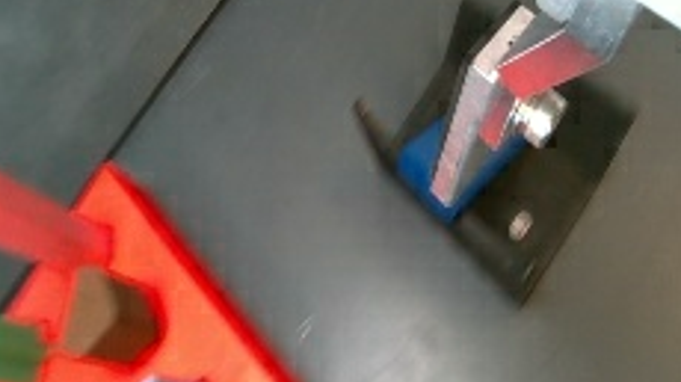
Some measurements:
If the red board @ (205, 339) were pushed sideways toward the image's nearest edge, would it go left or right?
left

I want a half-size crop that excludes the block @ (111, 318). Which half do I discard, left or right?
left

